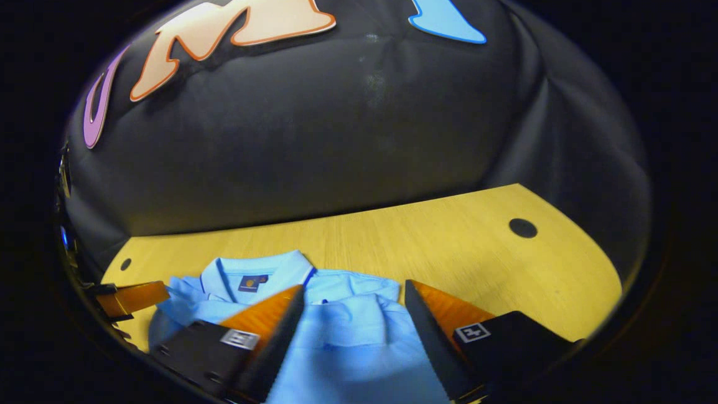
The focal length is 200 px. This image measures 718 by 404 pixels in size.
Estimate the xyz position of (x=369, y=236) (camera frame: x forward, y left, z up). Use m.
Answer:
(0.280, -0.015, -0.055)

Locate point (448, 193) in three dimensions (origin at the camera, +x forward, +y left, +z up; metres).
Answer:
(0.364, -0.176, 0.018)

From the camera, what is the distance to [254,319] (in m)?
0.080

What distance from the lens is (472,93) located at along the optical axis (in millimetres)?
252

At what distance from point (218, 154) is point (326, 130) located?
16.3 centimetres

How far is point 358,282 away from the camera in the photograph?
0.206 metres

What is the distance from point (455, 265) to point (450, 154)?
21.2 cm

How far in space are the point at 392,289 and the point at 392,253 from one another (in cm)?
7.2

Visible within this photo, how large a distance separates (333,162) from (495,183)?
0.389 m

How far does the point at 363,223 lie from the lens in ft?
1.003

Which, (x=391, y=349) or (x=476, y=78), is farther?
(x=476, y=78)

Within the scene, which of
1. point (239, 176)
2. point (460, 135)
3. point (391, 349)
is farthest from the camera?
point (460, 135)

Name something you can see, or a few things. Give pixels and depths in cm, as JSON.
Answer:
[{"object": "folded cloth", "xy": [353, 346], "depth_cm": 12.9}, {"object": "table", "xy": [452, 253], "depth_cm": 22.9}]

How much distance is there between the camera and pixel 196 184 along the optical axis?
0.241 metres

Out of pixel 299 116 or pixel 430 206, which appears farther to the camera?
pixel 430 206

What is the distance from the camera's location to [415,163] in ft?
1.009

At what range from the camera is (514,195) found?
12.81 inches

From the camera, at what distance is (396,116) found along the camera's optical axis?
0.256 meters
